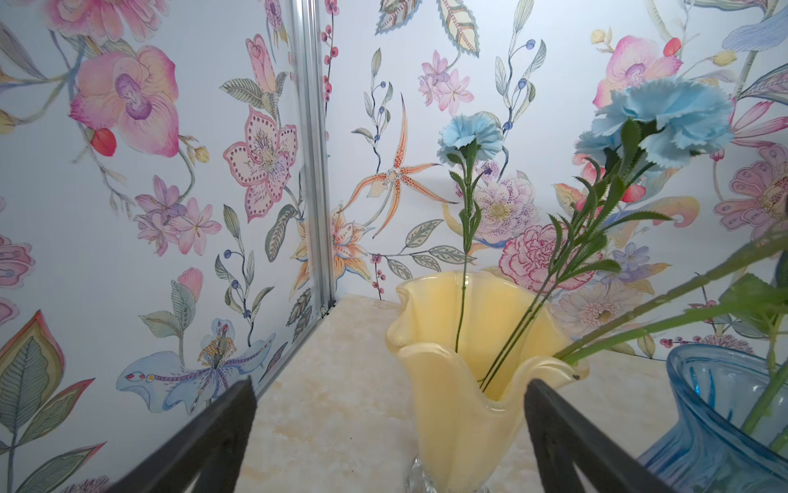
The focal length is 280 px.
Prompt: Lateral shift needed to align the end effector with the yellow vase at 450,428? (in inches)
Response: right: 1.8 inches

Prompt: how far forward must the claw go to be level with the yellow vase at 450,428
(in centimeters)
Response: about 6.3 centimeters

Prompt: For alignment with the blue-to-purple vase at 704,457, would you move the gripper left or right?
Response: right

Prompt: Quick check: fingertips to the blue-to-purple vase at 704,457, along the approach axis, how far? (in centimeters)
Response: about 3.3 centimeters

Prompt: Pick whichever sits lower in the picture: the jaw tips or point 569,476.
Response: point 569,476

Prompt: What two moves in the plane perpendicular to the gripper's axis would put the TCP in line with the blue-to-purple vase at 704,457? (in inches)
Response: right: 7.6 inches; down: 4.0 inches

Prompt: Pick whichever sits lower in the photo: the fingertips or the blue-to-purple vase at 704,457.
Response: the blue-to-purple vase at 704,457

